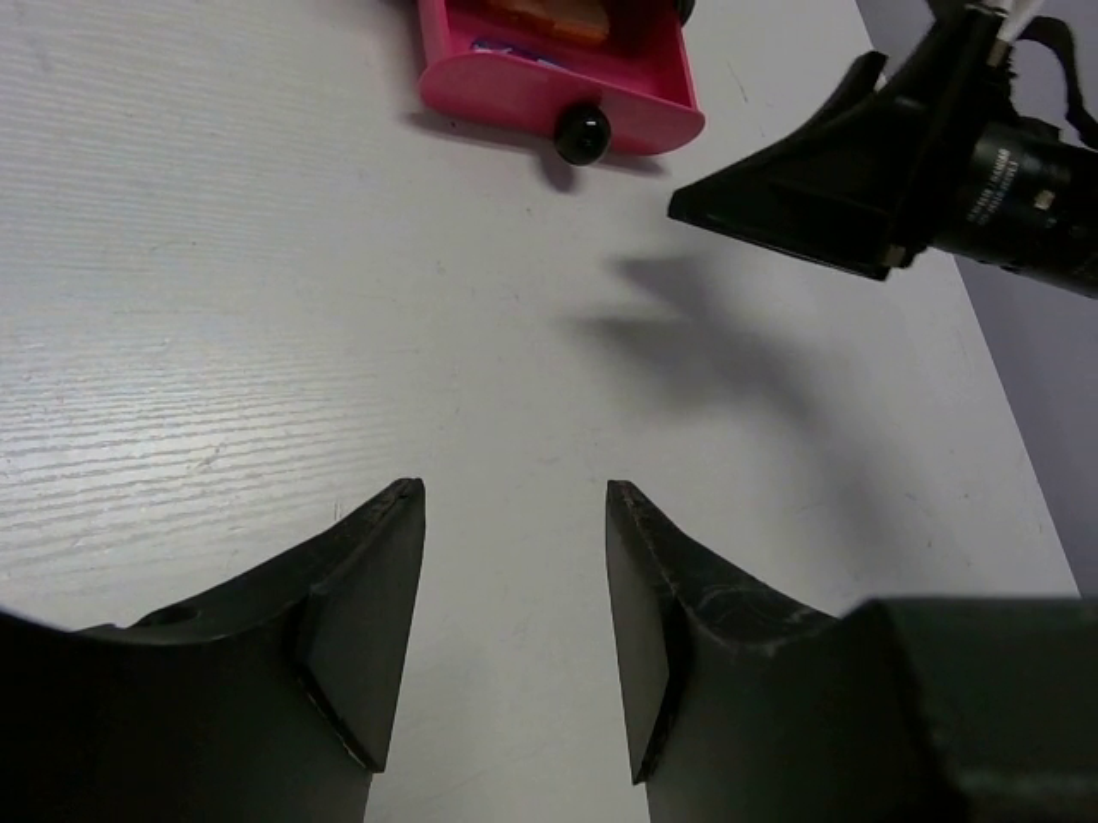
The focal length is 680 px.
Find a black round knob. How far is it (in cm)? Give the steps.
Pixel: (580, 138)
Edge pixels: (582, 105), (582, 165)
Apparent size = 165 - 105 = 60 px
Physical size ≈ 2.9 cm
Distance = focal length · physical size / apparent size = 680 · 2.9 / 60 = 32.9 cm
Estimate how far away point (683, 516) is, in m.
0.35
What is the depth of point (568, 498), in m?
0.32
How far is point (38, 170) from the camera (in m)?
0.23
